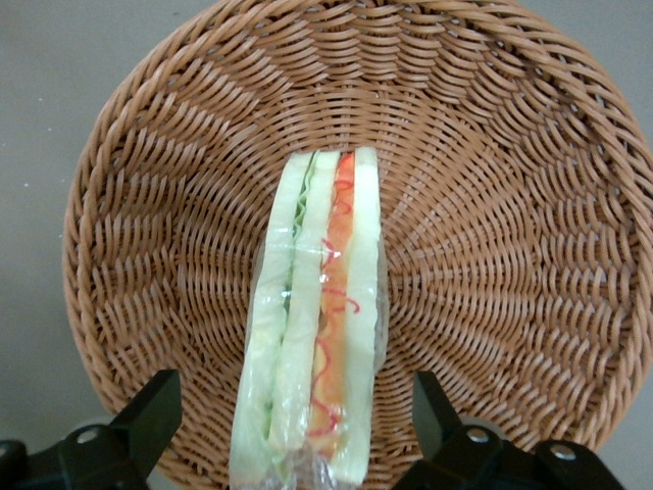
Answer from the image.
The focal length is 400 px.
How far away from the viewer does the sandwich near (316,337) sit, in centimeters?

14.9 cm

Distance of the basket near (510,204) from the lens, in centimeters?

22.1 cm

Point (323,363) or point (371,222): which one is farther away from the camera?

point (371,222)

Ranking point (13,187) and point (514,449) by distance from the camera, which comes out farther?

point (13,187)

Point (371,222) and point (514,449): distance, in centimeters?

10.2 cm

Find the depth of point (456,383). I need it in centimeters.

24.5 cm

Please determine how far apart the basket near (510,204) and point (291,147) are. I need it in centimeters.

12.7 cm

